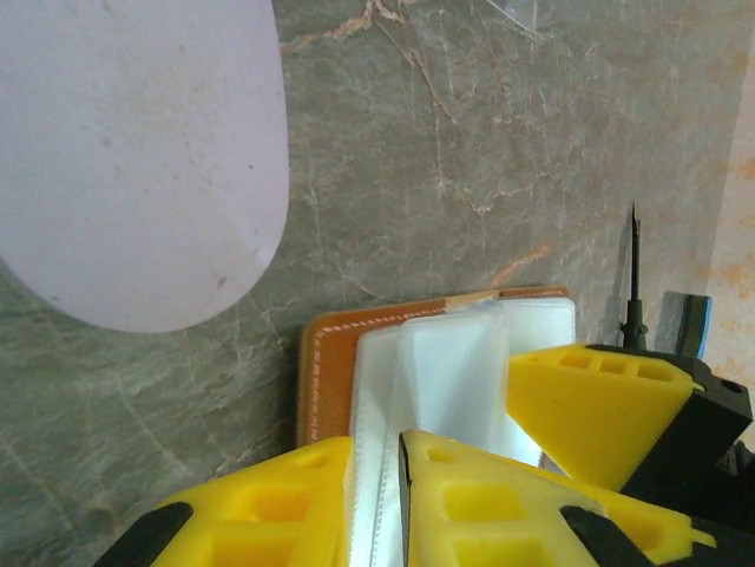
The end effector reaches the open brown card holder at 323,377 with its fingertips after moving 0.01 m left, 0.01 m up and 0.02 m forward.
